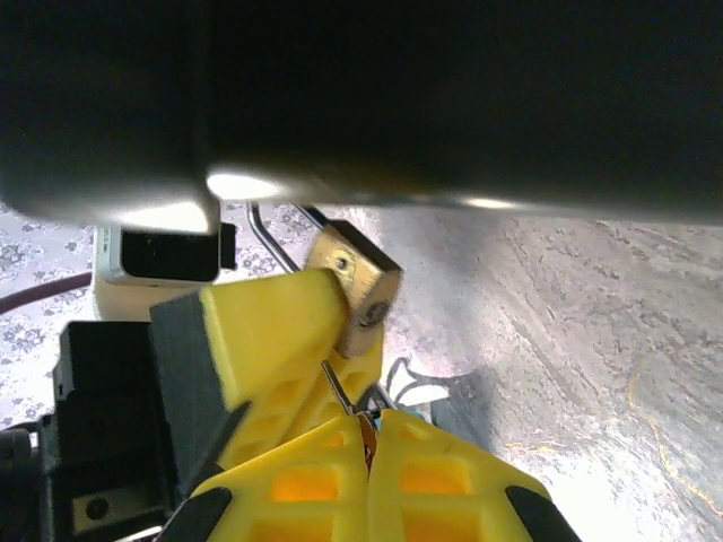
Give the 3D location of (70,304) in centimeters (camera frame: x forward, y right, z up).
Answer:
(59.7, -40.0, -4.5)

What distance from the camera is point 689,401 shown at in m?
0.103

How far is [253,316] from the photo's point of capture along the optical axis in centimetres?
11.3

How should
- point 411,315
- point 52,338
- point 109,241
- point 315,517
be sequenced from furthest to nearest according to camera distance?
point 52,338, point 411,315, point 109,241, point 315,517

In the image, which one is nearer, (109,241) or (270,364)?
(270,364)

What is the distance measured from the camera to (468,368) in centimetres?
22.1

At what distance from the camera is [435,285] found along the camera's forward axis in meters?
0.248

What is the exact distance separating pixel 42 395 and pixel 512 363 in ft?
2.231

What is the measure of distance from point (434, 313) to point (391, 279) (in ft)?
0.493

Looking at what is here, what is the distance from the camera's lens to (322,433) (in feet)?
0.268

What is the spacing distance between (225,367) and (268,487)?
0.048 m

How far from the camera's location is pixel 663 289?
106 millimetres

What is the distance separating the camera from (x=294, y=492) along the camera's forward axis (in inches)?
2.88

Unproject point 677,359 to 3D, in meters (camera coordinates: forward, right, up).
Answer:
(0.105, 0.075, -0.021)

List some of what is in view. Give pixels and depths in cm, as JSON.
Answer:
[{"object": "padlock", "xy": [359, 283], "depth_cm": 11.0}, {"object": "key", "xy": [341, 396], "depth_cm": 12.8}]

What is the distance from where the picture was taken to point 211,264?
19.2cm

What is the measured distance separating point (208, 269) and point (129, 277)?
0.107 feet
